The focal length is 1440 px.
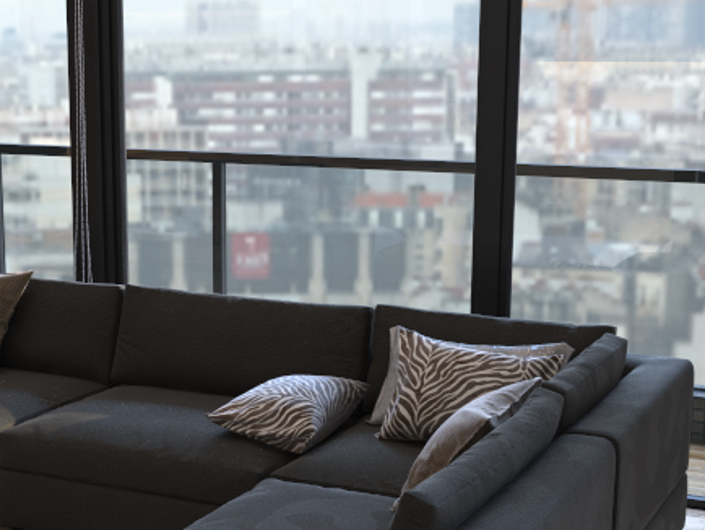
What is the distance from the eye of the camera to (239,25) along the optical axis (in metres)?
5.37

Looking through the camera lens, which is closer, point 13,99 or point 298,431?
point 298,431

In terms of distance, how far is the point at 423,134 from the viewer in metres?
5.15

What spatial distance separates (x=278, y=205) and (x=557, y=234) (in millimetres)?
1059

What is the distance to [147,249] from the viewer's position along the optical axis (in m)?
5.67

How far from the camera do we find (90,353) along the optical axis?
5107mm

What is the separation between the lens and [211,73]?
17.9 feet

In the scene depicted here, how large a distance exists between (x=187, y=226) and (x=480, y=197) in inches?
46.9

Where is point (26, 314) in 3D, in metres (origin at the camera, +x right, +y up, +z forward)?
(-1.20, -0.18, 5.24)

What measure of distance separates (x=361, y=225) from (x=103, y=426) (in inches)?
53.1

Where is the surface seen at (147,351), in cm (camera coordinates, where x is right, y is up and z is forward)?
(-72, -30, 499)

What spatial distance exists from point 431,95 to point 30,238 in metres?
1.84

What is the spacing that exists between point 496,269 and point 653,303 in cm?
54

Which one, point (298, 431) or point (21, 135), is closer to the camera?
point (298, 431)

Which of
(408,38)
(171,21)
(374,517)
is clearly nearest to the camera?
(374,517)

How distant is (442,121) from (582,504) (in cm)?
205

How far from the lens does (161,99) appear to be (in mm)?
5549

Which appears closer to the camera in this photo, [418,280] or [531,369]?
[531,369]

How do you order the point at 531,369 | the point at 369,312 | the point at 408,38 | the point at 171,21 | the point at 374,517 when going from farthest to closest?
the point at 171,21 > the point at 408,38 > the point at 369,312 > the point at 531,369 > the point at 374,517

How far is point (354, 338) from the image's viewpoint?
15.6 ft

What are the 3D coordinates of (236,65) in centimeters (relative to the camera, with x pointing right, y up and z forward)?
(-43, 74, 540)

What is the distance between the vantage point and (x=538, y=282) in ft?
16.6

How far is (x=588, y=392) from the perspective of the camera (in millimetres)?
3893
